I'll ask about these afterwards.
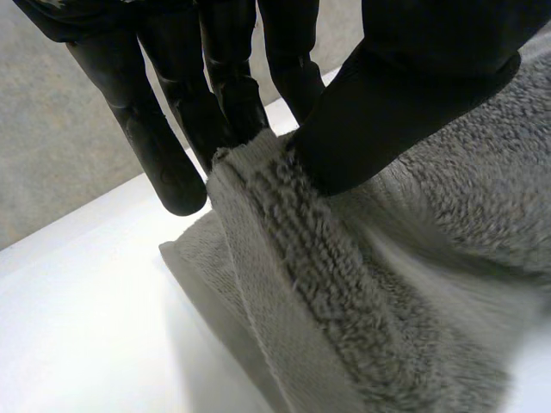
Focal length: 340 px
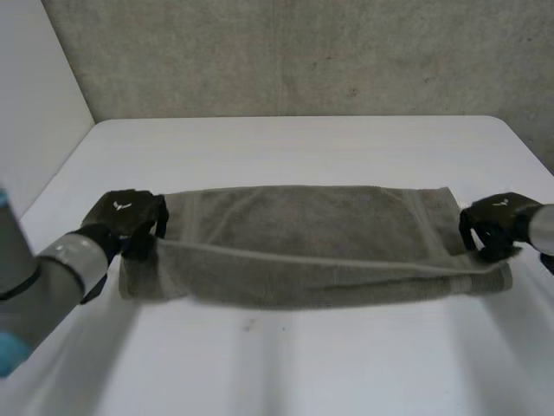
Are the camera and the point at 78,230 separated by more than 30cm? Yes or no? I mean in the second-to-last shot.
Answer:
Yes.
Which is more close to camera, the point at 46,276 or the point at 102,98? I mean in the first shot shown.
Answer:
point at 46,276
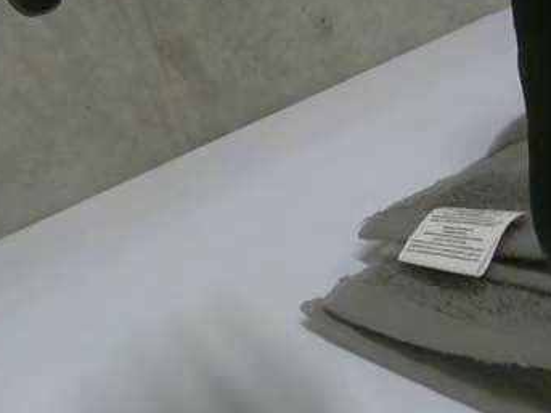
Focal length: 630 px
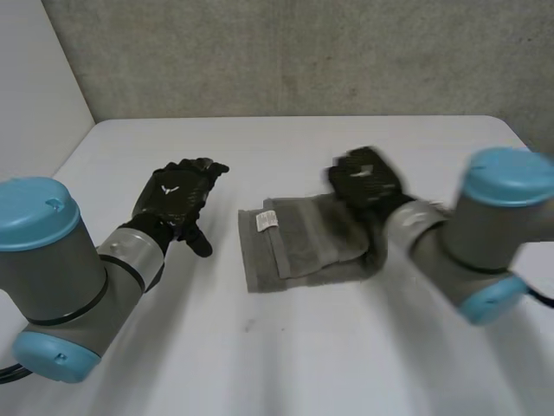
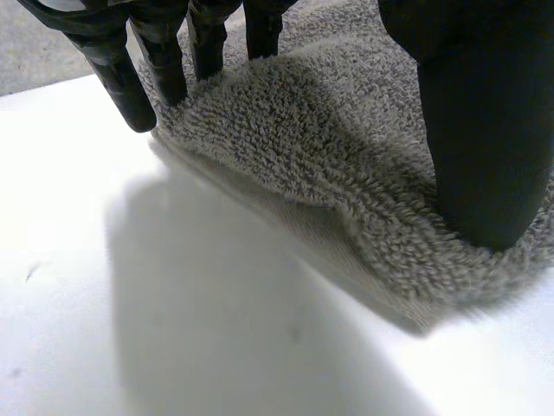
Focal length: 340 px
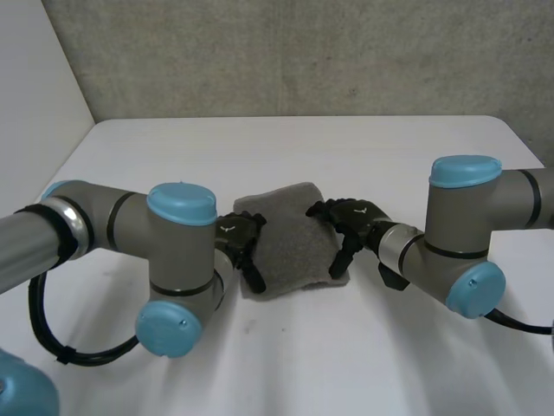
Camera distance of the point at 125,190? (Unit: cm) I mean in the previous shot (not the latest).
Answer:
32.5
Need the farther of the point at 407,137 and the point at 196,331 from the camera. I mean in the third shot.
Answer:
point at 407,137
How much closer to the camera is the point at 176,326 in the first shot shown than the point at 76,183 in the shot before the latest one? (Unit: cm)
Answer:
9.0
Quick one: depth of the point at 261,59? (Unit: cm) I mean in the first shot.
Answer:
68.8
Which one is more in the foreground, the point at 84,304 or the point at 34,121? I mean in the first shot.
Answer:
point at 84,304
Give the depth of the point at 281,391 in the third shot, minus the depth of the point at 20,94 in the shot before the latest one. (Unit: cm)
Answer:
-17.1
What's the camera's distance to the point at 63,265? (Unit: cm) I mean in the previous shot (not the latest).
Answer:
28.5
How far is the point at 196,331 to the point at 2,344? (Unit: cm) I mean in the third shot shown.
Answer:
15.8
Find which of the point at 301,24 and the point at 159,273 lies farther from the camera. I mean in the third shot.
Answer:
point at 301,24
